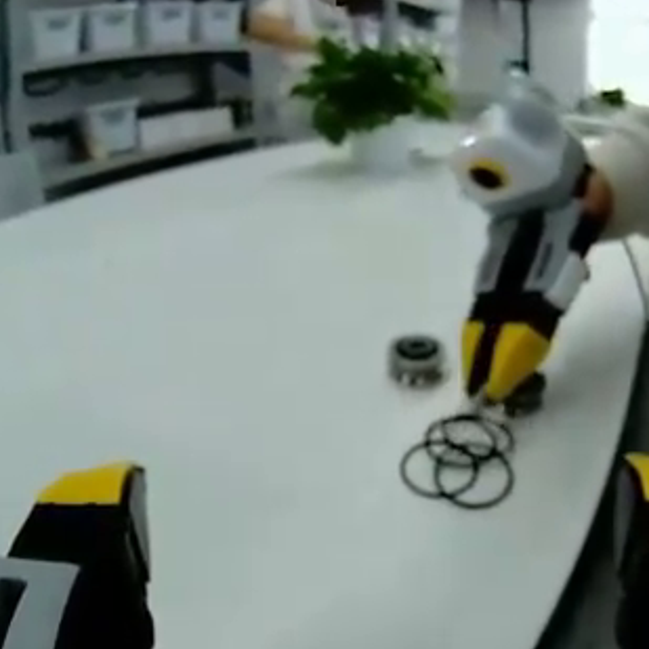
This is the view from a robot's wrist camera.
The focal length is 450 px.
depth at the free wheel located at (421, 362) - 29.8cm
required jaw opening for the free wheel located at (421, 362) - 3.8cm
